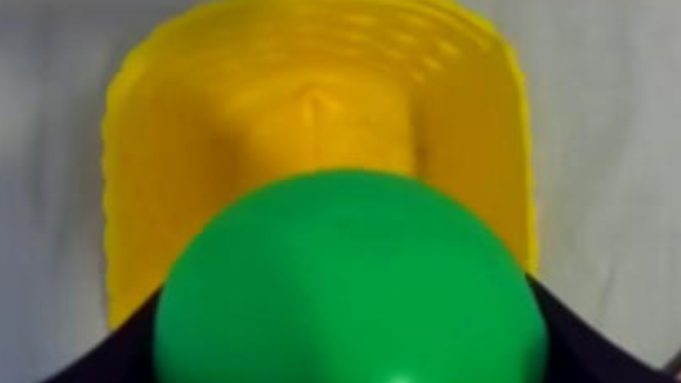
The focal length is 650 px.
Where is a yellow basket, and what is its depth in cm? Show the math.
Location: (135, 194)
Endpoints: (103, 169), (527, 111)
Size in the image = √((527 − 103)² + (169 − 111)²) = 428 px
Real size ≈ 19.0 cm
Distance from the camera = focal length × real size ÷ size in the image = 650 × 19.0 ÷ 428 = 28.9 cm
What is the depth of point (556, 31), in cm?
40.4
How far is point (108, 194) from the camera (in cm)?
26.7
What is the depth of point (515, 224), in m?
0.298
